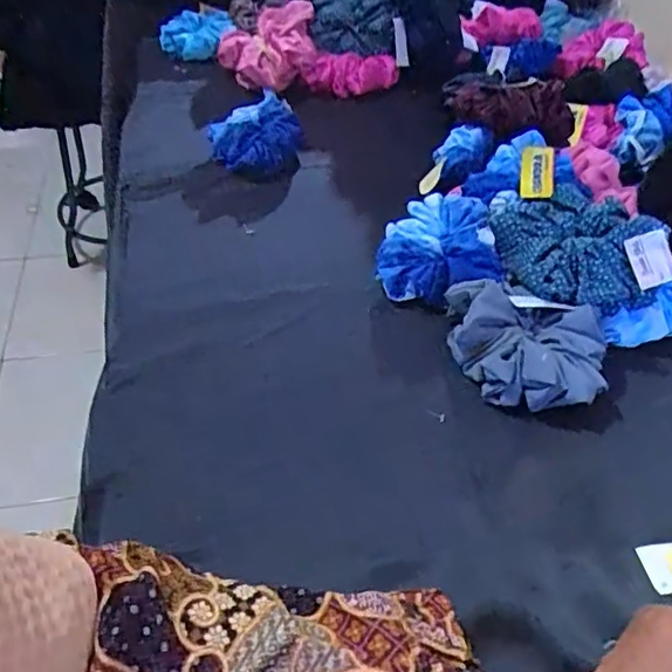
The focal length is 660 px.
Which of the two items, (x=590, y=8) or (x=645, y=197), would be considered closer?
(x=645, y=197)

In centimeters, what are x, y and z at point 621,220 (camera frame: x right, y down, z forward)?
(22.6, -9.1, 52.0)

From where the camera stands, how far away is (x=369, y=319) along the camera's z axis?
55.8 cm

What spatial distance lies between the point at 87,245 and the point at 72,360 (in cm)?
33.5

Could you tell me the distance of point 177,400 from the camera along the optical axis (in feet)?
1.644

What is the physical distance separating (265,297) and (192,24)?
62.7 centimetres

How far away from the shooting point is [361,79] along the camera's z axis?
2.972 ft

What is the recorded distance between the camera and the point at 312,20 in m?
0.916

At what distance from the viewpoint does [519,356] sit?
47.6 centimetres

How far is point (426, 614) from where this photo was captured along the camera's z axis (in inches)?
13.09

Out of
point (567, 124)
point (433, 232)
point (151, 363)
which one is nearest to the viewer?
point (151, 363)

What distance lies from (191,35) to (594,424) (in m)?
0.807

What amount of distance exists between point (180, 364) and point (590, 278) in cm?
32.4

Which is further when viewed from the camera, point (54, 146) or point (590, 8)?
point (54, 146)

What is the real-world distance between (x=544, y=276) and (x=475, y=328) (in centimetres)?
7.9

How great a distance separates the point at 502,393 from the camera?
47.5 centimetres

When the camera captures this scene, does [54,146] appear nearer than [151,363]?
No

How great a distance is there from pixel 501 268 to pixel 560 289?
0.068 m

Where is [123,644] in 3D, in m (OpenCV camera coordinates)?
(-0.092, 0.133, 0.284)

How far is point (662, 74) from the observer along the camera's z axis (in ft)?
2.824

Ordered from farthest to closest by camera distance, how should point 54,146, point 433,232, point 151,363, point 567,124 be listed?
1. point 54,146
2. point 567,124
3. point 433,232
4. point 151,363

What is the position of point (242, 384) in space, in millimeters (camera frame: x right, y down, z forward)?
(-73, 38, 513)

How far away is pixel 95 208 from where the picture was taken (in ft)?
6.178
